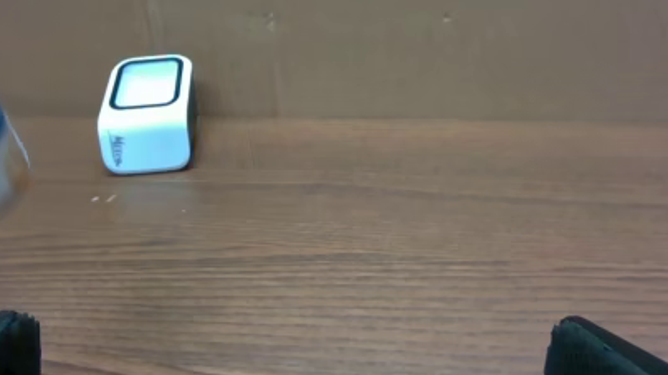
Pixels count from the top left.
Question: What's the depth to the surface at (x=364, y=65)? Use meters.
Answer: Approx. 0.606 m

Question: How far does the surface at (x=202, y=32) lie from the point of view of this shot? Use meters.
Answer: Approx. 0.612 m

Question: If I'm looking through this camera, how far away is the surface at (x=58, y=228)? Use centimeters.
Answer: Approx. 45.5 cm

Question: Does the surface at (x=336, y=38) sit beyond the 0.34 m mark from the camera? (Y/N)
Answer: Y

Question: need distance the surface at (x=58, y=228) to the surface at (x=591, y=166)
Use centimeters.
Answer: Approx. 48.9 cm

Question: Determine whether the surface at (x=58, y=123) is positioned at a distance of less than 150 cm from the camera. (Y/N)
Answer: Y

